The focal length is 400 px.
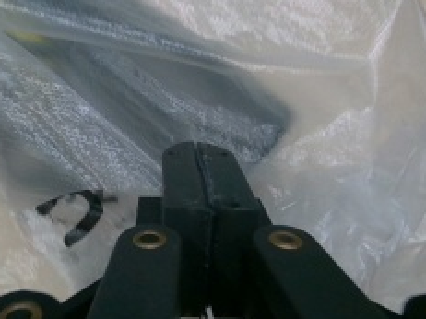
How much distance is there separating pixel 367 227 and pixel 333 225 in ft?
0.05

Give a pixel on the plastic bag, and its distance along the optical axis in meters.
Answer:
(325, 50), 0.240 meters

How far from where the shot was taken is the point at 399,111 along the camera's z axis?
230mm

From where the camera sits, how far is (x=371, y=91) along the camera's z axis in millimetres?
233

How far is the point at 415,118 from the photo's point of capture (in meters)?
0.23

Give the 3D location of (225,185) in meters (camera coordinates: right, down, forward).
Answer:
(0.003, 0.006, 0.092)

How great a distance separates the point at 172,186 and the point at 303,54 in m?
0.17

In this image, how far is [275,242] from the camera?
0.248 ft

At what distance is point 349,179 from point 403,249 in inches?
1.53

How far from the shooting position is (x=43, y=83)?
0.18 meters

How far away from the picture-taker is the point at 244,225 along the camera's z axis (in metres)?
0.08

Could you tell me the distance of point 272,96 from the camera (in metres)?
0.22

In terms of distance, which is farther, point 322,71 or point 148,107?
point 322,71

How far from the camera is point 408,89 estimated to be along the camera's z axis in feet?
0.78

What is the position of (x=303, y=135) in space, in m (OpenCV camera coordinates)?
(0.045, -0.012, 0.213)

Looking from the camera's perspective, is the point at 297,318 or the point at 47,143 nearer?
the point at 297,318

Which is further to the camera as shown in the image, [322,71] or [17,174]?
[322,71]

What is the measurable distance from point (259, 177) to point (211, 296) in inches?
4.65
